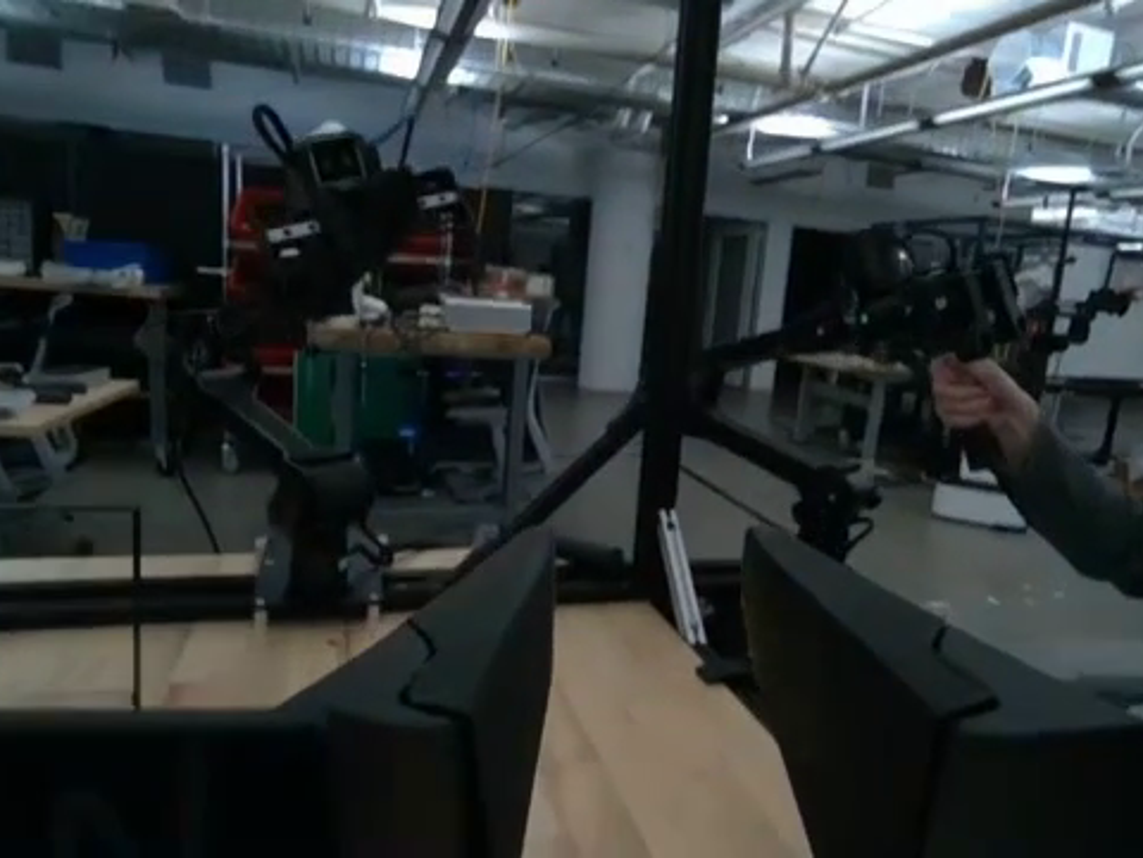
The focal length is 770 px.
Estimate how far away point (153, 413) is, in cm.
402.5
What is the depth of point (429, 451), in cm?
323.8
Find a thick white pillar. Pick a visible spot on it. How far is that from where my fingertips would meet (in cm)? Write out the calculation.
Where the fingertips would meet: at (664, 571), depth ≈ 11.0 cm
Thick white pillar: at (622, 170), depth ≈ 534.4 cm
Forward = object depth - fingertip depth = 534.4 - 11.0 = 523.4 cm
Right of the fingertips ≈ 19.3 cm
Down from the fingertips ≈ -186.3 cm
Straight-line distance = √(forward² + right² + down²) = √(523.4² + 19.3² + (-186.3)²) = 555.9 cm
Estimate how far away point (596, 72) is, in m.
5.14
